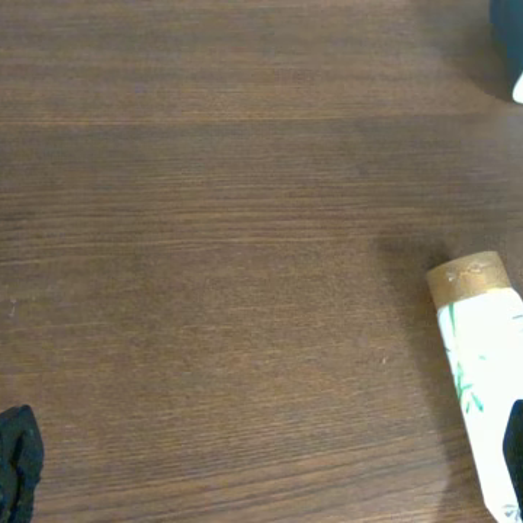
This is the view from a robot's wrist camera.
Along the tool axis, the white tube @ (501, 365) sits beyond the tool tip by 14.9 cm.
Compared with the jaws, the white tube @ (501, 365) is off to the right.
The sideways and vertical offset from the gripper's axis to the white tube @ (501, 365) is 13.2 cm to the right and 10.2 cm down.
